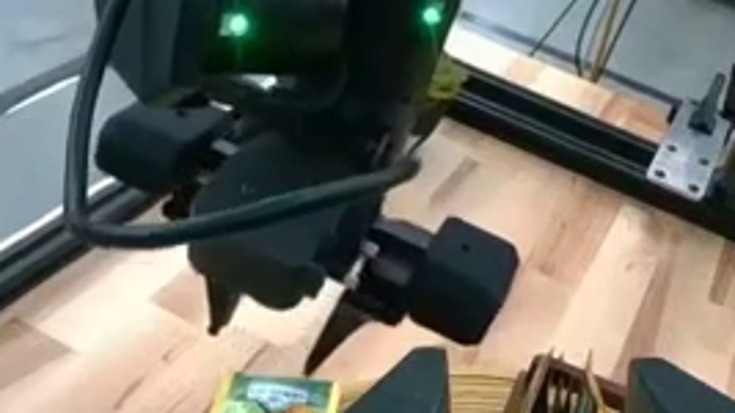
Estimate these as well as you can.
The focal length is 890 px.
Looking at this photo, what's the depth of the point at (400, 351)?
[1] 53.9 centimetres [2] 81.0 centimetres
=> 1
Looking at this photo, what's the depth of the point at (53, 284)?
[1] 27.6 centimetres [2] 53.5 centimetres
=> 2
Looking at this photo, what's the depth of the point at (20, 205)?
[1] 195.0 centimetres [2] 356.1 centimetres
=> 1
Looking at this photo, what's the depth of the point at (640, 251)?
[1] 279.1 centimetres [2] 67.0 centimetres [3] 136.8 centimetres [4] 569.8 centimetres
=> 2
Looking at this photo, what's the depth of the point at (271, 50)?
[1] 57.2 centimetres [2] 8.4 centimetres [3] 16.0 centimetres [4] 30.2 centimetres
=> 4
